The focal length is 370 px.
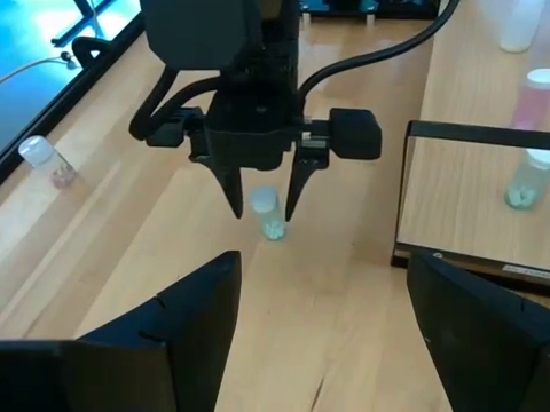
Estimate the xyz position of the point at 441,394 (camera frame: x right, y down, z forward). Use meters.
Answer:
(0.128, 0.145, 0.277)

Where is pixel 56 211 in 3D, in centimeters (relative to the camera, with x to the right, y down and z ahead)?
(-27.1, 0.6, 46.9)

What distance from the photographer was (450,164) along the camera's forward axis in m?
0.348

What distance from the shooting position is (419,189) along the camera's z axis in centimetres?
33.8

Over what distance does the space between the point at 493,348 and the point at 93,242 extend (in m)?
0.440

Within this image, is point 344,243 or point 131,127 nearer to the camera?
point 131,127

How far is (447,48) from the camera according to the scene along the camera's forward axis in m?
0.454

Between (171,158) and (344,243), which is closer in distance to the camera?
(344,243)

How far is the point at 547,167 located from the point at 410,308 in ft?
0.505

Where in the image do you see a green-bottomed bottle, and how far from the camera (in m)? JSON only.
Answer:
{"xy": [268, 215], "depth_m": 0.342}

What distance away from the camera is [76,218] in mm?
456

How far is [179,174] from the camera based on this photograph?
0.470m

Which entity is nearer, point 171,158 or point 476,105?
point 476,105

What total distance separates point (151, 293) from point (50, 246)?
154mm

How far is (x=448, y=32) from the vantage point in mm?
475

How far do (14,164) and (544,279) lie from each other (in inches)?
25.38

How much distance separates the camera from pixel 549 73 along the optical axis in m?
0.303

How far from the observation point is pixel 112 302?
0.377 metres
